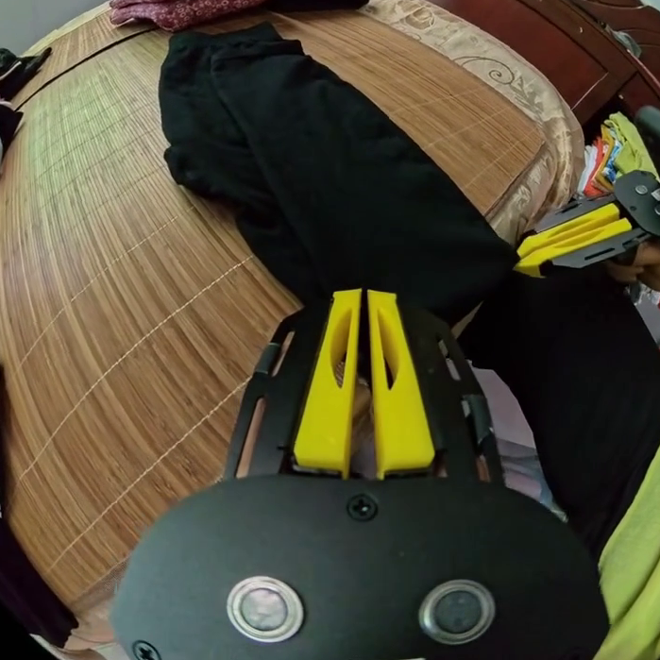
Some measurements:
<question>What distance separates the spot at (291, 234) from the camera?</question>
<answer>0.186 metres.</answer>
<question>Which is further off, the spot at (307, 173) or the spot at (218, 455)?</question>
<answer>The spot at (307, 173).</answer>
<question>camera to the spot at (354, 205) distance pls</question>
<answer>0.202 metres.</answer>
<question>is the spot at (238, 188) further away than 0.1 metres from cam
Return a boolean.</question>
<answer>True</answer>
<question>what is distance of the spot at (415, 421) to the camera</question>
<answer>0.071 metres.</answer>
<question>what depth is the spot at (172, 372) at</question>
<answer>0.167 metres.</answer>
